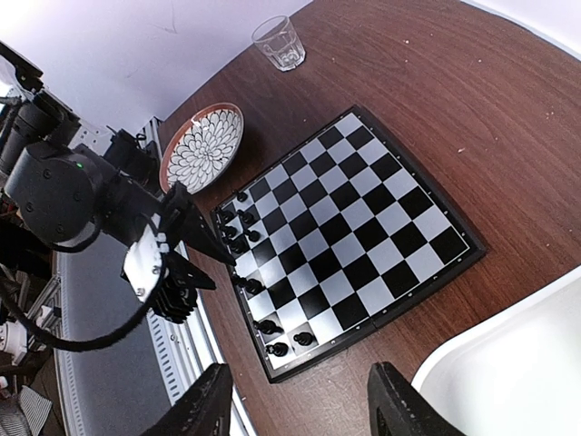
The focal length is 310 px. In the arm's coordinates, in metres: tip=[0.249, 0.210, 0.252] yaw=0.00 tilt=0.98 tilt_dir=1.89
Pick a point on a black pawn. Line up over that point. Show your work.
Black pawn: pixel (303, 338)
Spot straight below the gripper: (399, 366)
Offset right in the picture: about -0.097 m
Offset up in the picture: about 0.039 m
Picture right, in the arm's axes = (cos(yaw), sin(yaw)) = (cos(0.00), sin(0.00)) = (1.000, 0.000)
Picture up, in the arm's axes = (-sin(yaw), cos(yaw)) = (0.000, 1.000)
Move = offset right * picture right + offset up * picture up = -0.097 * (1.000, 0.000) + 0.039 * (0.000, 1.000) = (-0.097, 0.039) m
Goal = tip + move = (0.249, 0.210) + (-0.097, 0.039) = (0.152, 0.249) m
Distance to move = sqrt((-0.097)^2 + 0.039^2) = 0.105 m
Lined up to begin with (within 0.02 m)? 0.105 >= 0.02, so no
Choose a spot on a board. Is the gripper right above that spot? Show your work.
Board: pixel (364, 236)
Spot straight below the gripper: (399, 366)
Offset right in the picture: about -0.020 m
Offset up in the picture: about 0.146 m
Picture right, in the arm's axes = (cos(yaw), sin(yaw)) = (cos(0.00), sin(0.00)) = (1.000, 0.000)
Picture up, in the arm's axes = (-sin(yaw), cos(yaw)) = (0.000, 1.000)
Move = offset right * picture right + offset up * picture up = -0.020 * (1.000, 0.000) + 0.146 * (0.000, 1.000) = (-0.020, 0.146) m
Goal = tip + move = (0.249, 0.210) + (-0.020, 0.146) = (0.229, 0.356) m
Distance to move = sqrt((-0.020)^2 + 0.146^2) = 0.147 m
Lined up (within 0.02 m)? 0.147 >= 0.02, so no
